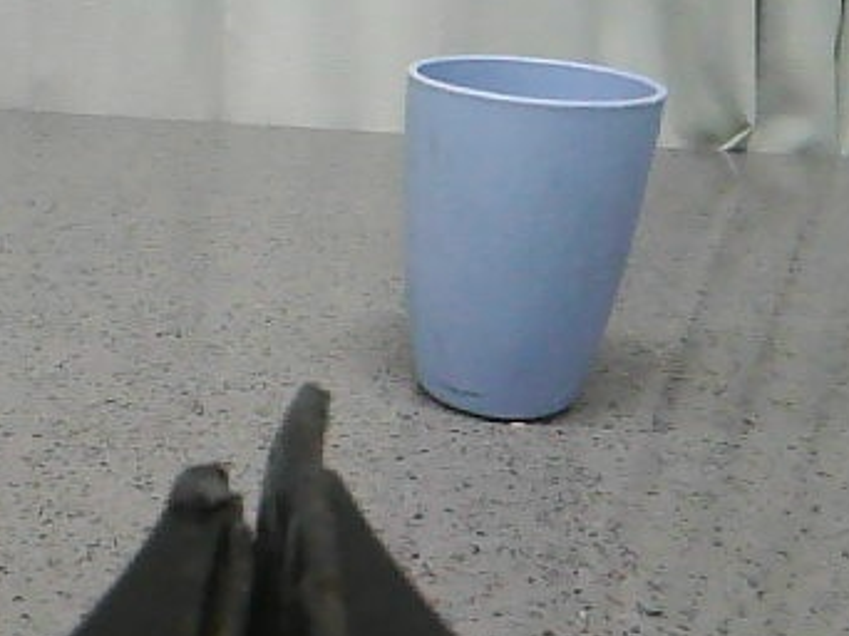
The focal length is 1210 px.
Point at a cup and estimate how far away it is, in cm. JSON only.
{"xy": [527, 147], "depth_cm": 34.5}
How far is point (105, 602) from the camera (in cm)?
9.3
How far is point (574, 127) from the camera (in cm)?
34.2
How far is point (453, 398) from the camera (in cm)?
39.1
